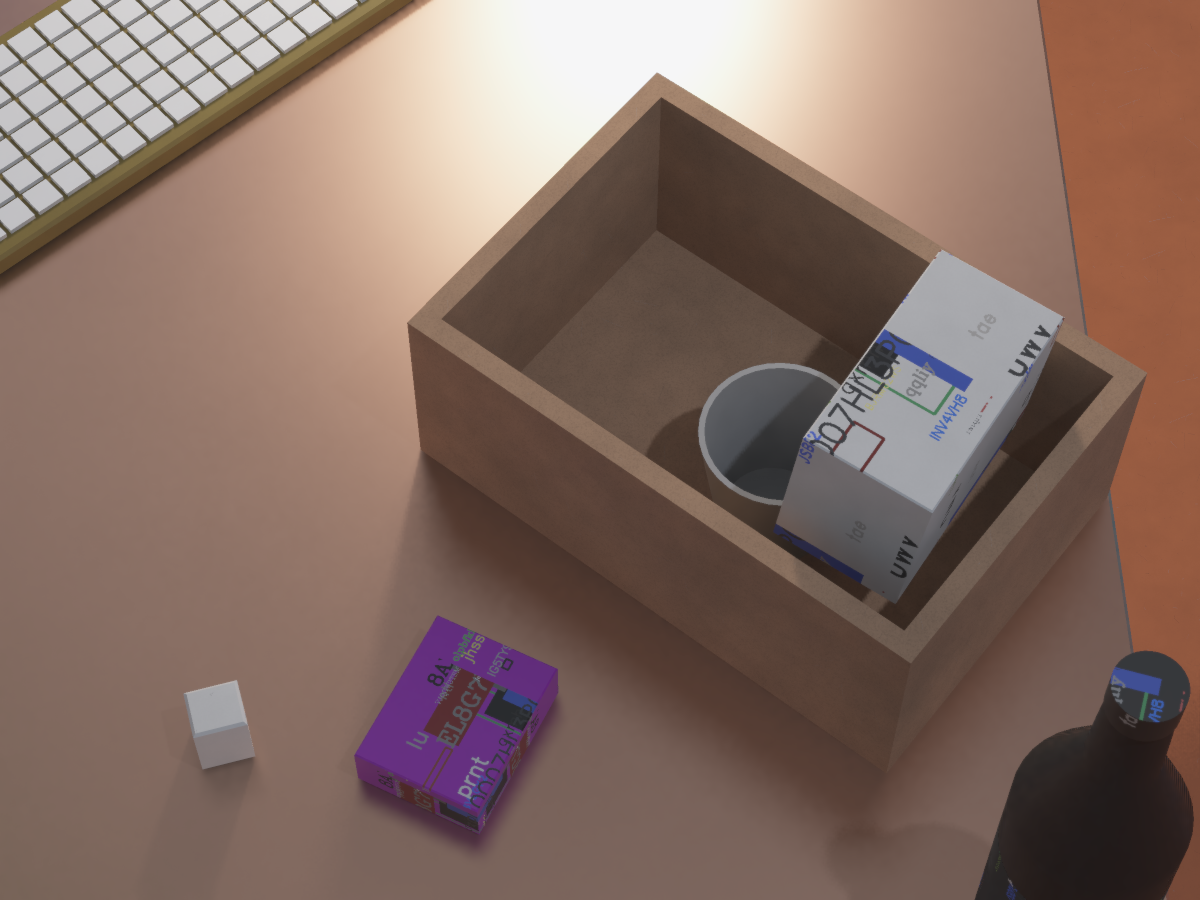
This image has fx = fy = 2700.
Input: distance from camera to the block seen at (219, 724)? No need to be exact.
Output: 130cm
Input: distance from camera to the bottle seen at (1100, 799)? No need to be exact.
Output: 107cm
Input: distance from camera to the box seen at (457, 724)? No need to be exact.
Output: 131cm
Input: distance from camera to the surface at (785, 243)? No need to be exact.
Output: 142cm
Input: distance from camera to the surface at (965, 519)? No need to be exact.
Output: 140cm
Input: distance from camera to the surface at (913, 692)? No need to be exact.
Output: 127cm
